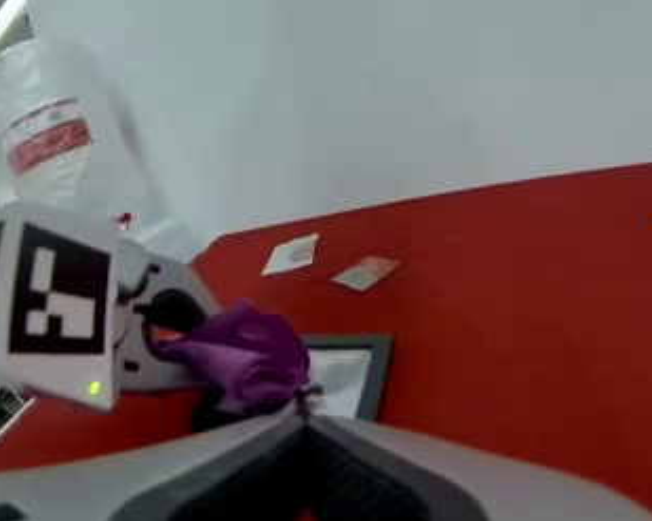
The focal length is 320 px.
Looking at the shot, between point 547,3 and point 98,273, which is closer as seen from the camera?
point 98,273

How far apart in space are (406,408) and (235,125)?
641 mm

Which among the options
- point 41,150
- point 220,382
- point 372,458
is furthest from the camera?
point 41,150

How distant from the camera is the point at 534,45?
454 millimetres

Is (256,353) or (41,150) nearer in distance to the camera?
(256,353)

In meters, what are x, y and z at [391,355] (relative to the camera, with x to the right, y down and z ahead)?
(0.057, 0.082, 0.267)

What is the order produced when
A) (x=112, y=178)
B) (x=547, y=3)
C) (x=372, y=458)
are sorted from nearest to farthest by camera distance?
(x=372, y=458) < (x=547, y=3) < (x=112, y=178)

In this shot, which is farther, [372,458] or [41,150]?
[41,150]

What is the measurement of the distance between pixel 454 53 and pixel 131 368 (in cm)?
65.0

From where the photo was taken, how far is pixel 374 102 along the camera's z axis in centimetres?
56.9

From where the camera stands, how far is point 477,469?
0.224ft

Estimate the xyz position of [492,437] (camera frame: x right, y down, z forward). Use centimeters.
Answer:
(10.7, 11.1, 17.6)

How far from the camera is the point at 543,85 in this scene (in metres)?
0.48

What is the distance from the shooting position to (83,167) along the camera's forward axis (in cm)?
51.4

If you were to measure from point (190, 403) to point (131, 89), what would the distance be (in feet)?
2.51

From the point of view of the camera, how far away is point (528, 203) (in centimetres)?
46.9

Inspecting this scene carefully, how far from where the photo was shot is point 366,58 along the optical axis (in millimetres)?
535

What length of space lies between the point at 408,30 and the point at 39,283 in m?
0.64

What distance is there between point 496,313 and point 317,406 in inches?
7.16

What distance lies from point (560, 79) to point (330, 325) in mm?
596

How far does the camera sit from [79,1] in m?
0.56

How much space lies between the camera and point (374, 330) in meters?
0.31

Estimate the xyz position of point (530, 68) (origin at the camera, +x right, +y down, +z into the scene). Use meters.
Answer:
(0.373, -0.342, 0.475)
